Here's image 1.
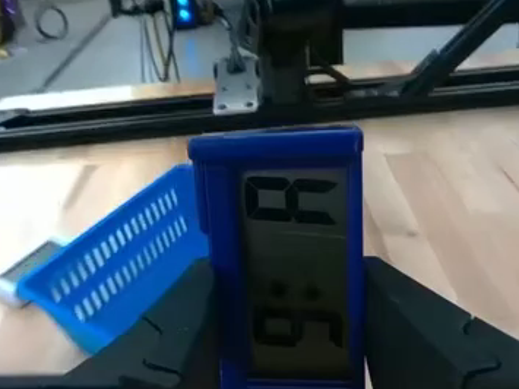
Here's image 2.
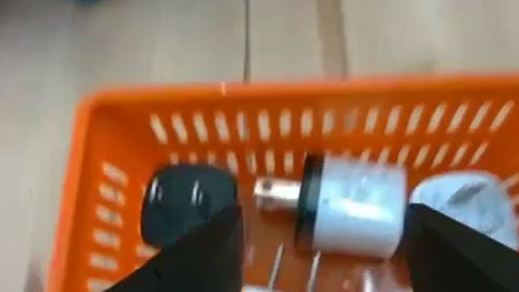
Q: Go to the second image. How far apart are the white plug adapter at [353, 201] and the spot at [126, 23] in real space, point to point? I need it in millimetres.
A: 142 mm
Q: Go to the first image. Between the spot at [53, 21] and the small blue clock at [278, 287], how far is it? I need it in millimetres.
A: 5428 mm
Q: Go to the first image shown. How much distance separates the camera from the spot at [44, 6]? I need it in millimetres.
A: 5069 mm
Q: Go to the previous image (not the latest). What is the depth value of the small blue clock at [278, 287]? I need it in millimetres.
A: 94 mm
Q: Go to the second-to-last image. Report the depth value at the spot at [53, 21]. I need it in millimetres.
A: 4766 mm
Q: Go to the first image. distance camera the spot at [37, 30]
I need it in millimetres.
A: 4560 mm
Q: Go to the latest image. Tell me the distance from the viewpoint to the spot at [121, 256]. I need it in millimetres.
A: 151 mm
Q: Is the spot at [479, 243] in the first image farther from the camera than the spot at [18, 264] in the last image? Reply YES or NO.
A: YES
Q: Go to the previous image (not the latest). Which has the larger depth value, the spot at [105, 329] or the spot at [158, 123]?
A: the spot at [158, 123]
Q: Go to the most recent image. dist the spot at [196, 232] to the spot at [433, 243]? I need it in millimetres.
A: 44 mm
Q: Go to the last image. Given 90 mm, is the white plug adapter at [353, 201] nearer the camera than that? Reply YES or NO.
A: NO
